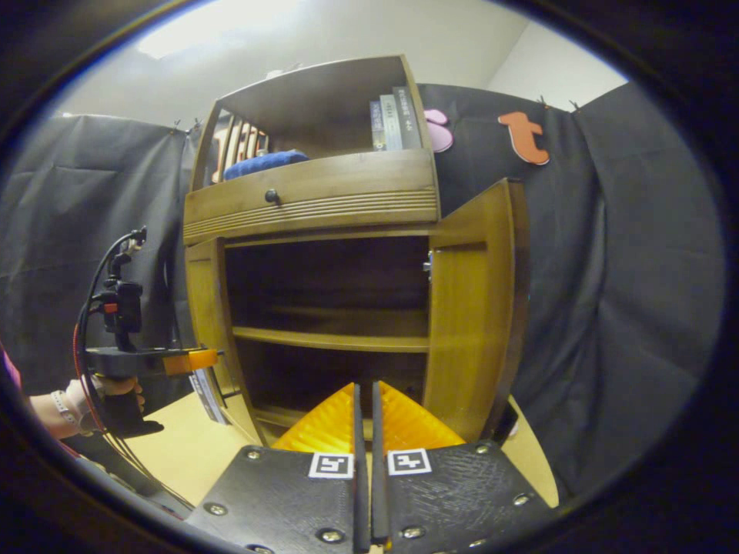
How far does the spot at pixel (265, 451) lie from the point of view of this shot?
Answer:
6.2 cm
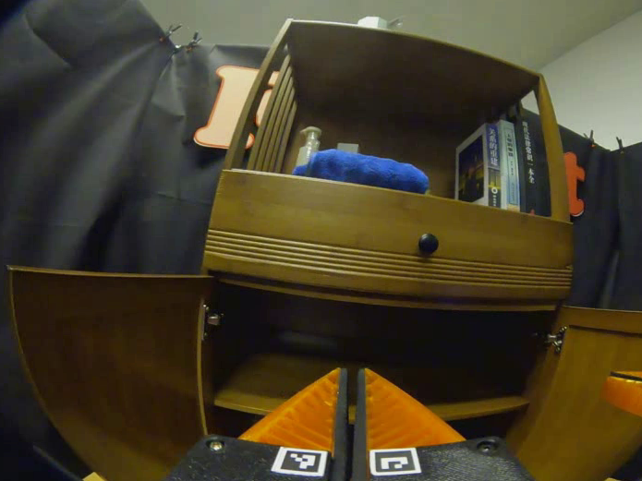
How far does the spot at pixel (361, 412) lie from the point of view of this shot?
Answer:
9.5 cm
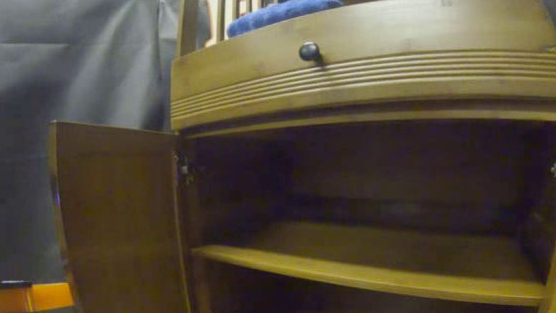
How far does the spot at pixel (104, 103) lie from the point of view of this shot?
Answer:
83.1 cm
